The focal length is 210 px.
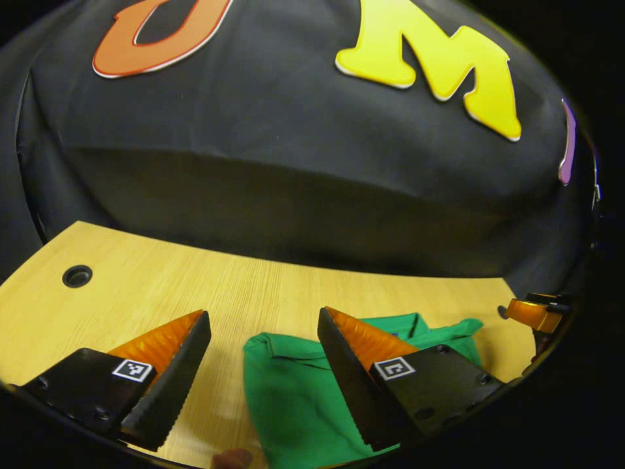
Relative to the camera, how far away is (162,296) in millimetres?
254

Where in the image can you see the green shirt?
(285, 391)

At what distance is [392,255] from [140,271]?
51.1cm

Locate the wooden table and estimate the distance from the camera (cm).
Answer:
(259,293), 32.4 cm

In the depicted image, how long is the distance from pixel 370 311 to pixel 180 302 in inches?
12.91

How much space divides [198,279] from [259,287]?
107 mm

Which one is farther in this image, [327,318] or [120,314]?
[120,314]

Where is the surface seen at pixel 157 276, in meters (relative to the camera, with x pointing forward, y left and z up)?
(0.280, 0.262, -0.084)

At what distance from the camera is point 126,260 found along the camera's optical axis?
10.94 inches

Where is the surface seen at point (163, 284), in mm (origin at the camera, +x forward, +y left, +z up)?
(271, 243, -97)

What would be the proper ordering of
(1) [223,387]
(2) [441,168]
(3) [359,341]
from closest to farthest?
(3) [359,341] → (1) [223,387] → (2) [441,168]

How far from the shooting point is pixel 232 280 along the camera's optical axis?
32.8cm

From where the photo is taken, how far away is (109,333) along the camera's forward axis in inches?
6.36

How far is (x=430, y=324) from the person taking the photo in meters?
0.365

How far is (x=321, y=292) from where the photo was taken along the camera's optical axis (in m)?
0.363

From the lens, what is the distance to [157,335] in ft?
0.262

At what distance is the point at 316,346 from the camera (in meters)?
0.254

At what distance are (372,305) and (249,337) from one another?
0.766 ft

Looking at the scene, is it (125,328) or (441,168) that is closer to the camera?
(125,328)
